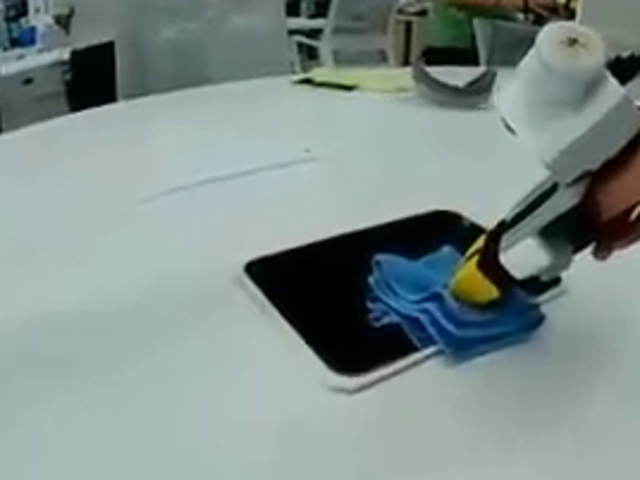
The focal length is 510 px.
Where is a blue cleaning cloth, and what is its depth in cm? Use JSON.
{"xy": [409, 287], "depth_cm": 36.9}
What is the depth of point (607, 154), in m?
0.24
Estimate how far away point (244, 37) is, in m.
1.17
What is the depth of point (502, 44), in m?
1.42
